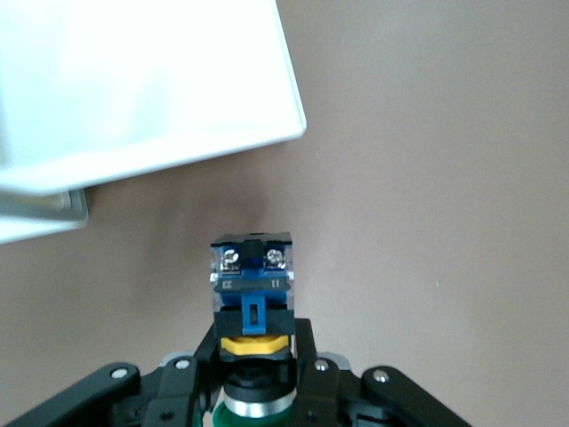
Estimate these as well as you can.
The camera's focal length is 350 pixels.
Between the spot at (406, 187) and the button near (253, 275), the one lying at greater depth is the spot at (406, 187).
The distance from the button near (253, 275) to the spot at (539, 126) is 13.7 inches.
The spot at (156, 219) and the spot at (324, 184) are 6.2 inches apart.
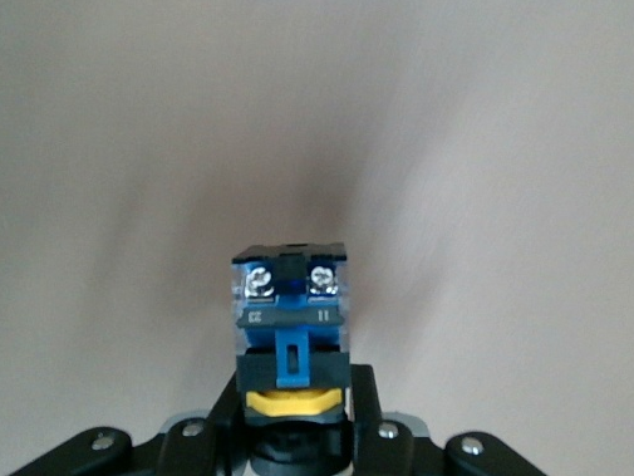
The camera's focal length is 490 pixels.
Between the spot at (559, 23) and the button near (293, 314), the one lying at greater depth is the spot at (559, 23).
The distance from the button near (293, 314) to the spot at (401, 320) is 3.9 inches.
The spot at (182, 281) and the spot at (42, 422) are 3.4 inches apart.
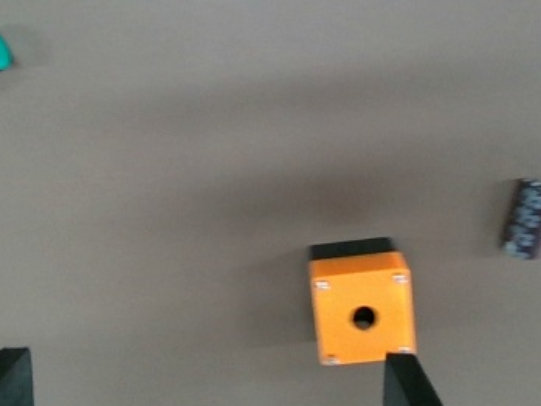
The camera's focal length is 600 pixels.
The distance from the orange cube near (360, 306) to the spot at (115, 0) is 12.0 inches.
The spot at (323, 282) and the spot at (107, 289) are 7.8 inches apart.
